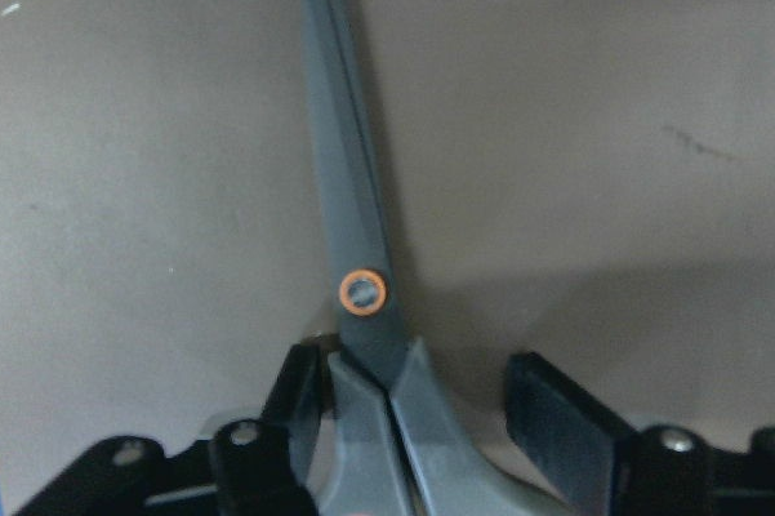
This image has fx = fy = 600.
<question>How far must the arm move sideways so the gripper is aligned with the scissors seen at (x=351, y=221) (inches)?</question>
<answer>0.6 inches left or so.</answer>
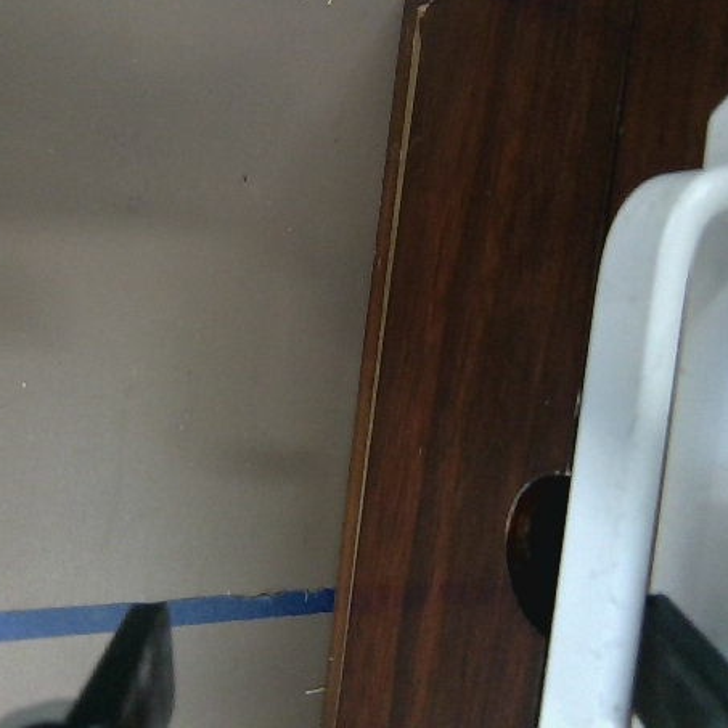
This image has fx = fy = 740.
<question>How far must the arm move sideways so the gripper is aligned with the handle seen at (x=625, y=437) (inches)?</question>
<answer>1.3 inches right or so.</answer>
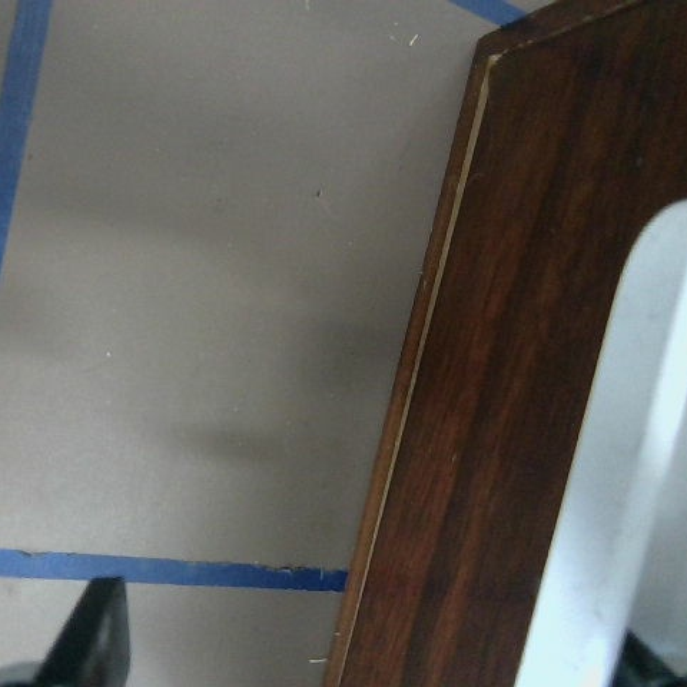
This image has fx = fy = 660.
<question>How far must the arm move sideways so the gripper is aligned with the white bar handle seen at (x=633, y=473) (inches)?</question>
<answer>2.3 inches right or so.</answer>
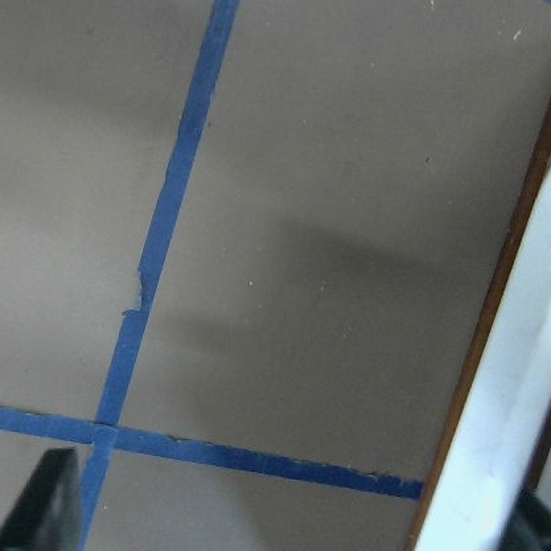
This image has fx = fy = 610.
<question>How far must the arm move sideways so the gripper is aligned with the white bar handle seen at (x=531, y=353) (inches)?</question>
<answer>2.6 inches right or so.</answer>
